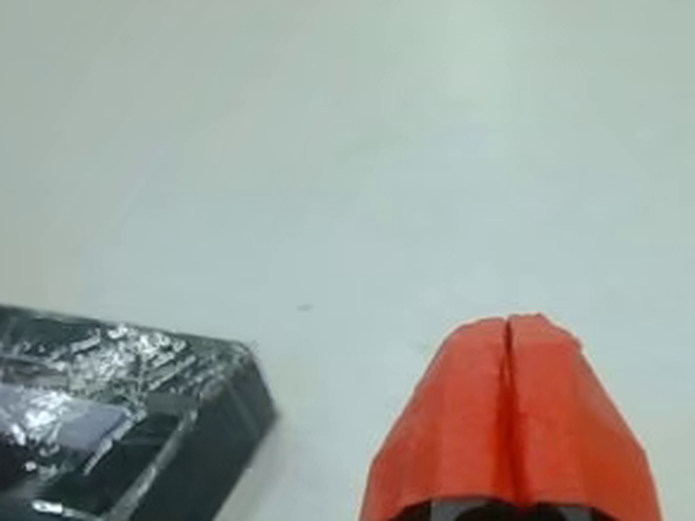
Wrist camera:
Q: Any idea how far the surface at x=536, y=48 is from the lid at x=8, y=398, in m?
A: About 0.268 meters.
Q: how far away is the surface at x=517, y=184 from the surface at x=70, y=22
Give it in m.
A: About 0.320 meters.
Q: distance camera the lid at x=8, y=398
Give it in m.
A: About 0.181 meters.
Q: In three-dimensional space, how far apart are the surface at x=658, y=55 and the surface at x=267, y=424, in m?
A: About 0.246 meters.
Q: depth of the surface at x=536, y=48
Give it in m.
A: About 0.346 meters.
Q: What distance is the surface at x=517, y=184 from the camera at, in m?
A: About 0.256 meters.
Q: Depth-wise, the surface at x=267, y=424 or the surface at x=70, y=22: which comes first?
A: The surface at x=267, y=424.
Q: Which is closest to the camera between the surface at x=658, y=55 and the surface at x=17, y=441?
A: The surface at x=17, y=441.
